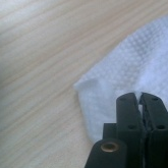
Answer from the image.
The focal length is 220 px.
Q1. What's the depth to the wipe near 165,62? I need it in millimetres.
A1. 101 mm

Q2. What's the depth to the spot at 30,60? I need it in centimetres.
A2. 16.1 cm

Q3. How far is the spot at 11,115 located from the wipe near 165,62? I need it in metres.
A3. 0.096 m

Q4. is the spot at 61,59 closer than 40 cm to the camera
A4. yes

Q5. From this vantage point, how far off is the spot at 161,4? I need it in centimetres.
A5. 18.7 cm

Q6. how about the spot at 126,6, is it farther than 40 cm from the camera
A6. no

